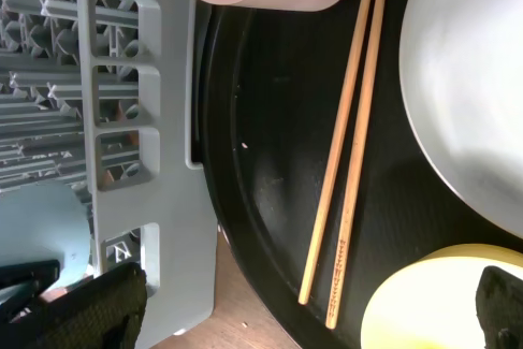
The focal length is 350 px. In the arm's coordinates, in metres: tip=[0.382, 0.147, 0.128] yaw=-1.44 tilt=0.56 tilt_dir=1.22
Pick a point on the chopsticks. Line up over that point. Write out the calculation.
Chopsticks: at (357, 147)
Where the gripper would land: (417, 179)
Gap right in the image ≈ -0.037 m
Gap up in the image ≈ 0.017 m
Image right, in the arm's axes = (cos(yaw), sin(yaw)) = (cos(-1.44), sin(-1.44)) = (0.130, -0.991)
Image up, in the arm's axes = (-sin(yaw), cos(yaw)) = (0.991, 0.130)
Move = gap right * image right + gap up * image up = -0.037 * (0.130, -0.991) + 0.017 * (0.991, 0.130) = (0.012, 0.039) m
Target = tip + move = (0.382, 0.147) + (0.012, 0.039) = (0.394, 0.186) m
Length of the move = sqrt(0.012^2 + 0.039^2) = 0.041 m
Lined up before moving (within 0.02 m)? 0.041 >= 0.02, so no
